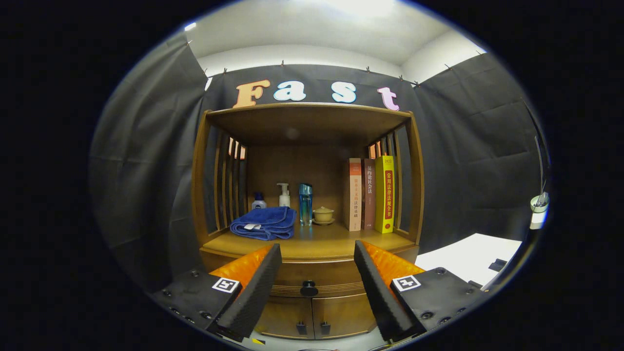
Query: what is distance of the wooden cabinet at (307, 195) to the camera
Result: about 61 cm
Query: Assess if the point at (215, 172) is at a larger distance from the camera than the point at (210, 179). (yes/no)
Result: no
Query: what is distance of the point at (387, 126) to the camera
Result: about 45 cm
